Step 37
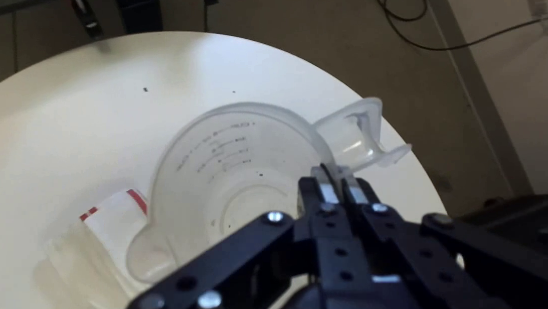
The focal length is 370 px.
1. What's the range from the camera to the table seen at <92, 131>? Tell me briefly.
Estimated at 56.1 cm.
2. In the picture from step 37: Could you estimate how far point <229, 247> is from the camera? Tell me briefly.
10.6 cm.
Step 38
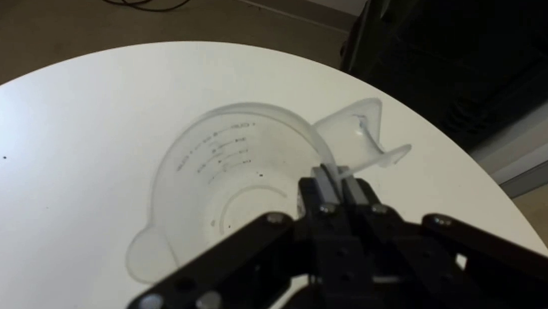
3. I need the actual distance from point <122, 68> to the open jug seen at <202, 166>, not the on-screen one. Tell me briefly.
Approximately 36.7 cm.
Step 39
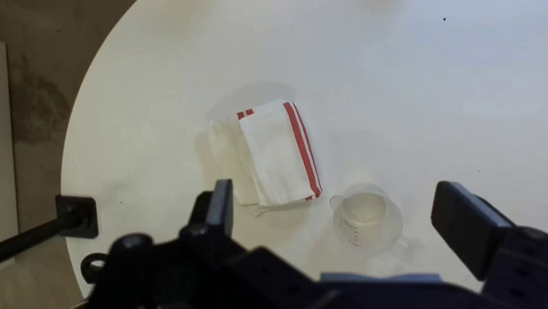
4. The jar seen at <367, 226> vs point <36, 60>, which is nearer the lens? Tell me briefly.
The jar seen at <367, 226> sits closer.
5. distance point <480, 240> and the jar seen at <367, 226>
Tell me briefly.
It comes to 43.8 cm.
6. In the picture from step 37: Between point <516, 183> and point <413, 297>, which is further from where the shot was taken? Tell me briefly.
Point <516, 183>, it's more distant.
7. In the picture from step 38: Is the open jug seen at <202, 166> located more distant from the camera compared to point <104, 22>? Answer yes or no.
no
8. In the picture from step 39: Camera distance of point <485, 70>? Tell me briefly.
I'd say 48.8 cm.
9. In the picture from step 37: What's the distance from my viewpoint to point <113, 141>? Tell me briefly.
I'd say 56.4 cm.
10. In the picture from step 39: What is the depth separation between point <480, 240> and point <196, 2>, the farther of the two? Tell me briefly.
Roughly 42.9 cm.
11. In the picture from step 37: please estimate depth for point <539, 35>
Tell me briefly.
About 128.4 cm from the camera.
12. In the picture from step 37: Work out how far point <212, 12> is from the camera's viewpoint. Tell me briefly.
Roughly 147.2 cm.
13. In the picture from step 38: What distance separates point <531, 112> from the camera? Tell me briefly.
Looks like 80.5 cm.
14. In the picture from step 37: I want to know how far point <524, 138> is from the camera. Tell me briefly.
Roughly 145.6 cm.
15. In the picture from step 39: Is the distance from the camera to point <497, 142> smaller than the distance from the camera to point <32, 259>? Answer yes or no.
yes
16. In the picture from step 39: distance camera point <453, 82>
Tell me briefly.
About 49.9 cm.
